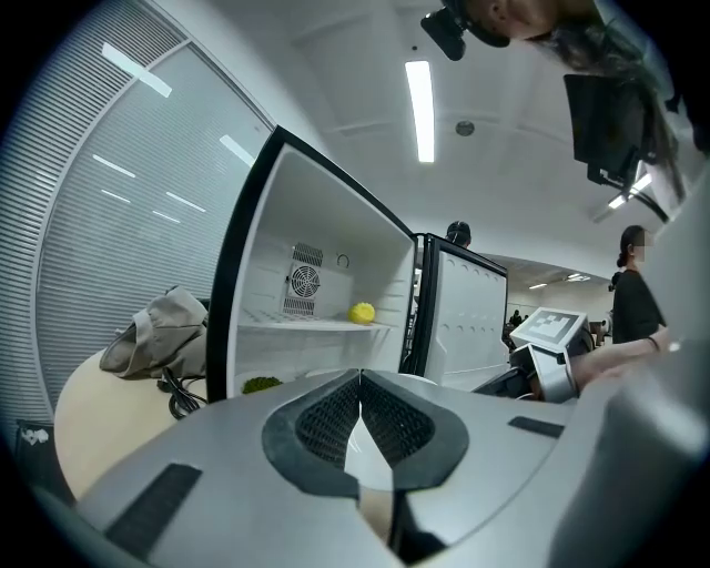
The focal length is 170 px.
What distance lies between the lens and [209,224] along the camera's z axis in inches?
32.73

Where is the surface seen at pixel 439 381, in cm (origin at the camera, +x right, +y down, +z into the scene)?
(19.8, 22.8, 34.2)

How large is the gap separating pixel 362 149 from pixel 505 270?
9.085 feet

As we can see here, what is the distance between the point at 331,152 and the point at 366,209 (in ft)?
7.699

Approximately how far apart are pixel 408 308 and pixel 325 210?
0.304 meters

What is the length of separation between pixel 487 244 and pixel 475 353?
2.585m

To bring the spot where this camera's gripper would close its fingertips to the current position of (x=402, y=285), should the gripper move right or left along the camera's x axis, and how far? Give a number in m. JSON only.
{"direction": "right", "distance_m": 0.112}

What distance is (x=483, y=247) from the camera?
7.298 ft

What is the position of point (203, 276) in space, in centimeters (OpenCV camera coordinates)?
(-97.5, -5.4, 85.2)

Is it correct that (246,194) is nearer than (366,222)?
Yes

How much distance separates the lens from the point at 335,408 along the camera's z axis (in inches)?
3.07

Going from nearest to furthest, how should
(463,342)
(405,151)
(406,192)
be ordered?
(463,342)
(405,151)
(406,192)

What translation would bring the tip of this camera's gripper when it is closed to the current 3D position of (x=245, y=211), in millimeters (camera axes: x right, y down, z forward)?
(-129, -134, 45)

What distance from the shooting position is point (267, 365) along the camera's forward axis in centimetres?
35.8

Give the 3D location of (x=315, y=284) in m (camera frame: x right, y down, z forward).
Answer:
(-0.111, -0.002, 0.449)

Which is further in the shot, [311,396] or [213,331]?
[213,331]

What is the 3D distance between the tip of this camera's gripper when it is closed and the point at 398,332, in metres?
0.326

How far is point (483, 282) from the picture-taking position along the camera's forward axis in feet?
1.522

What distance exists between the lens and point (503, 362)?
41.8 cm

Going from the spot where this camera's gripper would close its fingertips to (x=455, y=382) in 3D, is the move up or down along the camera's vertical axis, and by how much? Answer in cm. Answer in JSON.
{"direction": "down", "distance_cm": 21.7}

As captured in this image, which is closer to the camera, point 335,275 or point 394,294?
point 394,294

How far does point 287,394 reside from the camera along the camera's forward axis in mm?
72

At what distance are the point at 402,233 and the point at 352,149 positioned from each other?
279.3 centimetres

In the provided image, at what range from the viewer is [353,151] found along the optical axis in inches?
90.67

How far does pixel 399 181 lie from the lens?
2.845 meters

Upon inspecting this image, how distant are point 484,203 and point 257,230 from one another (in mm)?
3294

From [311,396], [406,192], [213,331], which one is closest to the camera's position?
[311,396]
